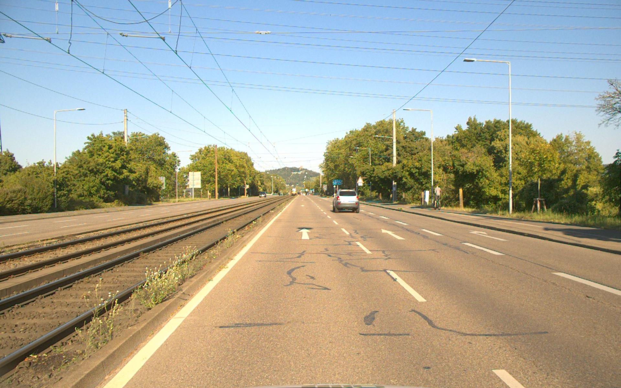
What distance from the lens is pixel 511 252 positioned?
43.4 feet

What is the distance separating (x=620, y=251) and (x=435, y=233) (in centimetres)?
651

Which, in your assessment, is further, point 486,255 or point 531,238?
point 531,238

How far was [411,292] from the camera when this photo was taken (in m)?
7.97

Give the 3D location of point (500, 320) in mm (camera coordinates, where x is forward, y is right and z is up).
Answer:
(6273, 2220, -1486)

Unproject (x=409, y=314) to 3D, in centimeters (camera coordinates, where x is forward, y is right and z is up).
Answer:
(651, 118, -146)

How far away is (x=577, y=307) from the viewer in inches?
277

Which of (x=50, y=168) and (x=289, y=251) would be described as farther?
(x=50, y=168)

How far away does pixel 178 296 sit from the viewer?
687 centimetres

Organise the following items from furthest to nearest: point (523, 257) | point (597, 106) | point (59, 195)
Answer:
point (59, 195) > point (597, 106) > point (523, 257)

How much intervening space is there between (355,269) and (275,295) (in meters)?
2.95

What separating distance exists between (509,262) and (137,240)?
12083 mm

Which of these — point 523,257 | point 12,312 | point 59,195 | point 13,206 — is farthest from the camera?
point 59,195

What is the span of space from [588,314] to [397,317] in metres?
2.48

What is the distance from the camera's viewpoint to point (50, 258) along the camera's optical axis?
43.8 ft

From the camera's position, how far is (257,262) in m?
11.1

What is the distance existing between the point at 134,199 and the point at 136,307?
62.2 m

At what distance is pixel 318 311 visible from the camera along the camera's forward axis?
6.66 m

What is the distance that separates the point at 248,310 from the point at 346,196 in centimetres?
3160

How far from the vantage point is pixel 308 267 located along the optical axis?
1046 cm

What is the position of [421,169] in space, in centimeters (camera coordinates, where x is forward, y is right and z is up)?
(5113, 1033, 201)

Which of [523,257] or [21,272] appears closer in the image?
[21,272]

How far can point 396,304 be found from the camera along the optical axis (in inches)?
276
